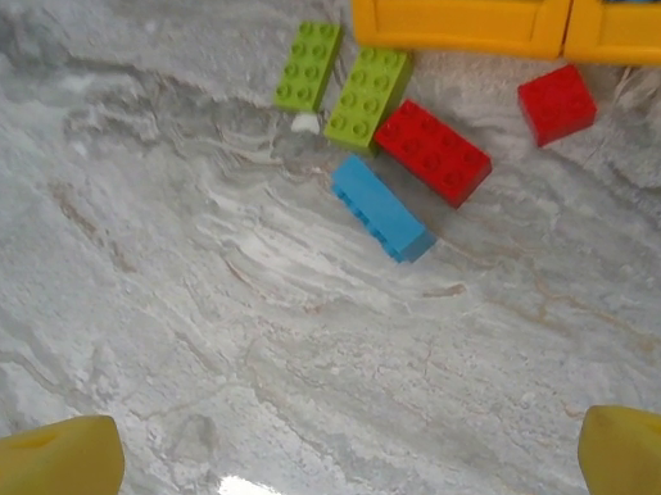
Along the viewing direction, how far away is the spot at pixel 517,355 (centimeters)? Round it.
26 cm.
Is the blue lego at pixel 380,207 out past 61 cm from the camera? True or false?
False.
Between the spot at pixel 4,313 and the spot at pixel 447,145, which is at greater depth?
The spot at pixel 4,313.
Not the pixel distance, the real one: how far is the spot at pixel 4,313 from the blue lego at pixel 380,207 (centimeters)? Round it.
32 cm.
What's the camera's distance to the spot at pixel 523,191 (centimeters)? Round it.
28 cm.
